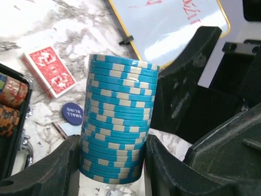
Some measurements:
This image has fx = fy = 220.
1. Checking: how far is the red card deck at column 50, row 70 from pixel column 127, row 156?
31.7 centimetres
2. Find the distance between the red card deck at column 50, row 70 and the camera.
39.2 centimetres
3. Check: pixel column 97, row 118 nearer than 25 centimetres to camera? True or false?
true
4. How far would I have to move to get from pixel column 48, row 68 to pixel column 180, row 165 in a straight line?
35.1 centimetres
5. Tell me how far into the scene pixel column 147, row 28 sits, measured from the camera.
64.4 centimetres
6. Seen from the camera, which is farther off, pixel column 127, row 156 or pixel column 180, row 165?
pixel column 127, row 156
